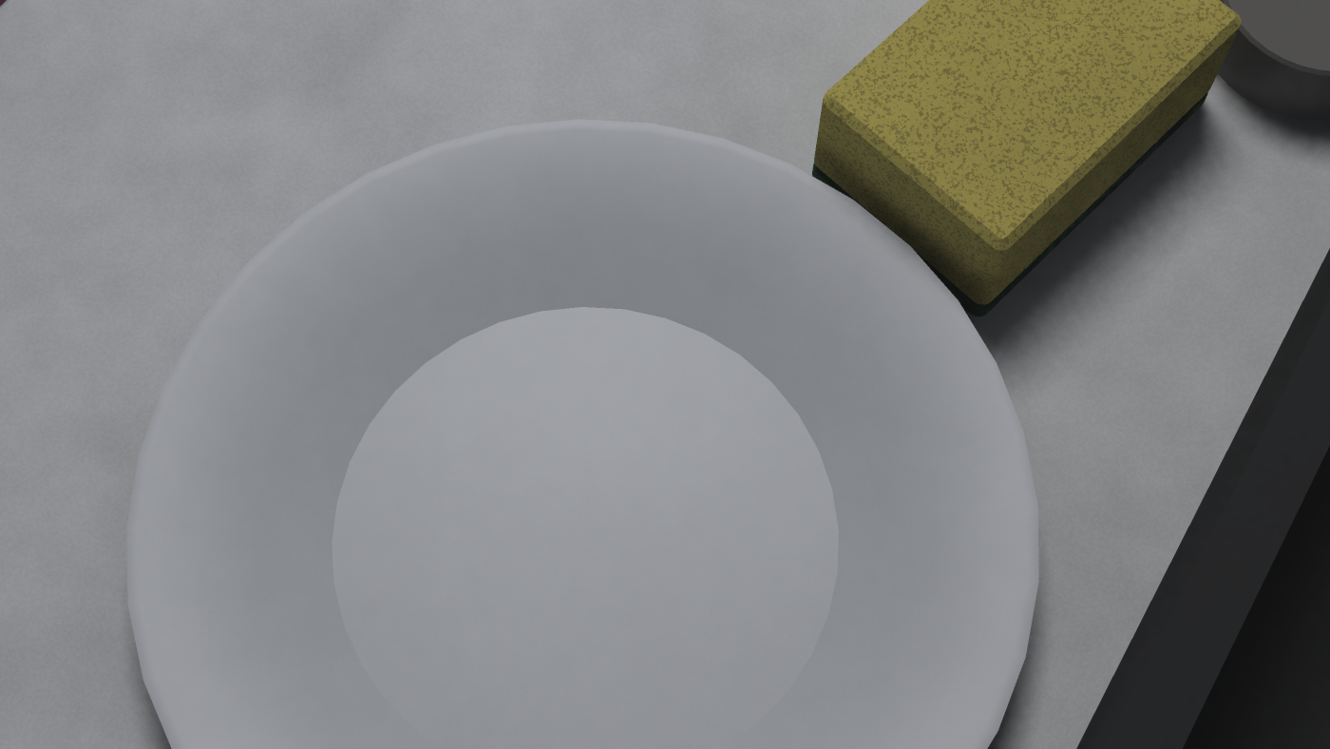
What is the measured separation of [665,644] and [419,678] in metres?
0.057

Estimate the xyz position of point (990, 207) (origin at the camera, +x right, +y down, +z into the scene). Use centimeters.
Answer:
(7.6, -3.9, 48.9)

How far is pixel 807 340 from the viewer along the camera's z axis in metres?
0.510

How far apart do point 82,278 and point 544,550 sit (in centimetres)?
13.9

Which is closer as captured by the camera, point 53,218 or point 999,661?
point 999,661

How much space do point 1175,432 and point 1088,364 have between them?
27mm

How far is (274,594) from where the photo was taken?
48.3 centimetres

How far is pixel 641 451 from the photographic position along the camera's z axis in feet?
1.651

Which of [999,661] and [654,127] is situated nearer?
[999,661]

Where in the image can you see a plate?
(583, 469)

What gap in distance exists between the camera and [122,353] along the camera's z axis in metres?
0.517

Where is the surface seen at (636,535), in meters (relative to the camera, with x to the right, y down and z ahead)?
(-0.007, 0.038, 0.495)

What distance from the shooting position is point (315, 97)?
1.791ft

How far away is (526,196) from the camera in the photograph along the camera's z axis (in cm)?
51.9

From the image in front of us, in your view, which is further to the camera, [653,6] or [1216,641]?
[653,6]

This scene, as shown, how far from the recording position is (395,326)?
511 millimetres

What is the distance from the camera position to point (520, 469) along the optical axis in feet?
1.645

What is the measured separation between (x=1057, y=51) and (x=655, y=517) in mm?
149
